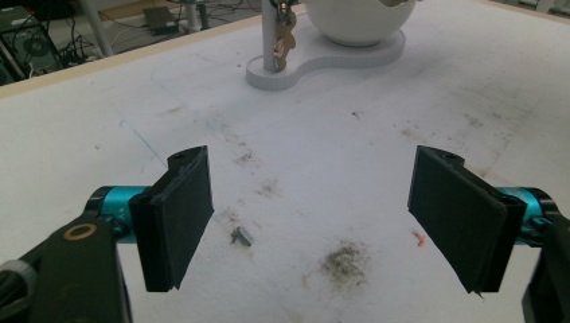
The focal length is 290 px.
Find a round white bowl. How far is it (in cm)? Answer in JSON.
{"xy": [355, 23], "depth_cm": 32.8}
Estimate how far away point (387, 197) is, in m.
0.21
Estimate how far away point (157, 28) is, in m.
1.91
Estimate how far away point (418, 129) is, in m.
0.27
